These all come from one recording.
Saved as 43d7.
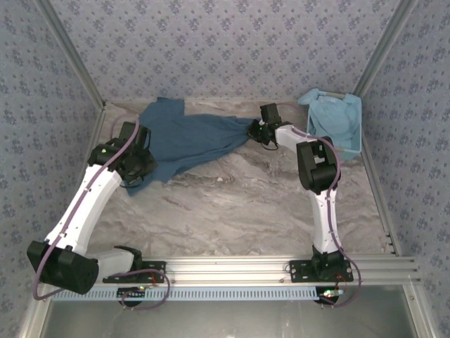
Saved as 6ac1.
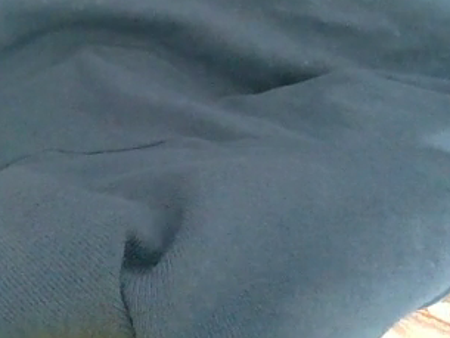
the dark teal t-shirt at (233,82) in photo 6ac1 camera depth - 26.7 cm
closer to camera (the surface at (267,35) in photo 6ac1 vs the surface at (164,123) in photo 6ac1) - the surface at (164,123) in photo 6ac1
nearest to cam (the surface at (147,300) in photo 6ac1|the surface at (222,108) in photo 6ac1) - the surface at (147,300) in photo 6ac1
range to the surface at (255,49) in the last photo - 26.5 cm
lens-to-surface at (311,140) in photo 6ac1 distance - 25.6 cm
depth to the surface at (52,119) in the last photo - 22.5 cm
